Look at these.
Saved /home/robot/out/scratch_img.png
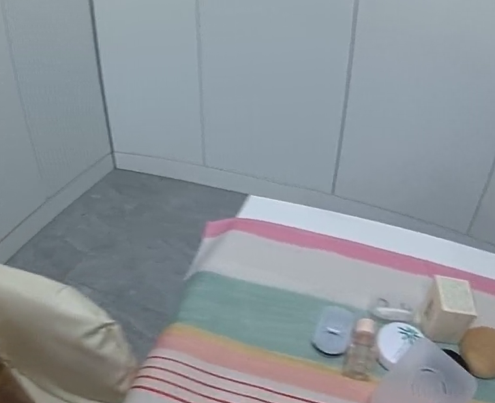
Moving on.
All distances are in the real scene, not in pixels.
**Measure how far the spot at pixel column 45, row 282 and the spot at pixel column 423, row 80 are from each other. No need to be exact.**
1.02 m.

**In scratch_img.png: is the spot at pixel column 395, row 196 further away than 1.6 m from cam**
No.

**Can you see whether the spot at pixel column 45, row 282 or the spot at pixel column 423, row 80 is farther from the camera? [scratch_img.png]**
The spot at pixel column 423, row 80.

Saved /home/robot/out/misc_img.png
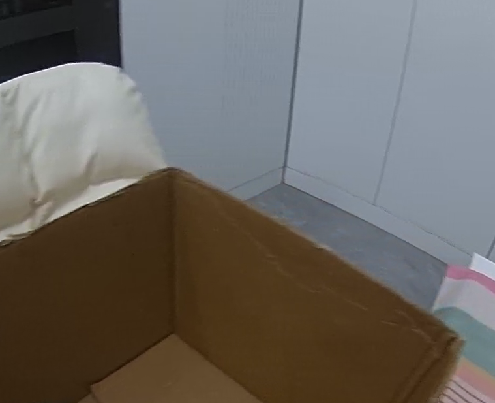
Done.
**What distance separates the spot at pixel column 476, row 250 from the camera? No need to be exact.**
1.22 m.

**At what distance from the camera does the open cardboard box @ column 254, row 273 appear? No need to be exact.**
0.33 m.

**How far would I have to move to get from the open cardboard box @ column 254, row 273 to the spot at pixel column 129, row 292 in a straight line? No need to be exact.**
0.13 m.

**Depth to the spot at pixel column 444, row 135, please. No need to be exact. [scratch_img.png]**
1.05 m.

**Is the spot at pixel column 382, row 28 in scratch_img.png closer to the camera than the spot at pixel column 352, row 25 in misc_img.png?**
Yes.

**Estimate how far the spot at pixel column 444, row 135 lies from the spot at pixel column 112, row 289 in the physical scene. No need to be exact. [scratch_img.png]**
1.03 m.

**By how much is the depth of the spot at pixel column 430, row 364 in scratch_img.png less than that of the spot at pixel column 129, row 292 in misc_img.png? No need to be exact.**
0.06 m.

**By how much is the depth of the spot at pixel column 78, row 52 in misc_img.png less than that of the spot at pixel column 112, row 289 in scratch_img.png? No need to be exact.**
0.21 m.

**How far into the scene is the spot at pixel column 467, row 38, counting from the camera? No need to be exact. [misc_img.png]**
1.02 m.

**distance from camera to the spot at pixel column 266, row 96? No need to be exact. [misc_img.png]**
1.43 m.

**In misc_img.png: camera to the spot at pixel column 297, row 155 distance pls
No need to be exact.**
1.63 m.

